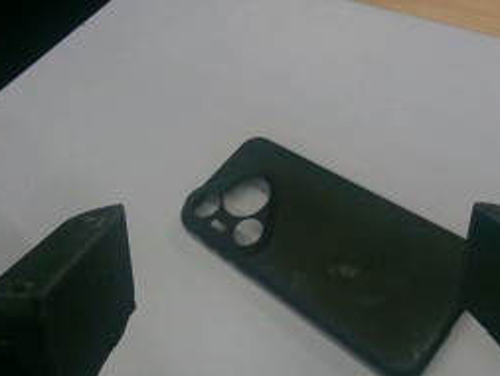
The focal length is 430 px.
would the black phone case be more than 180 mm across nope
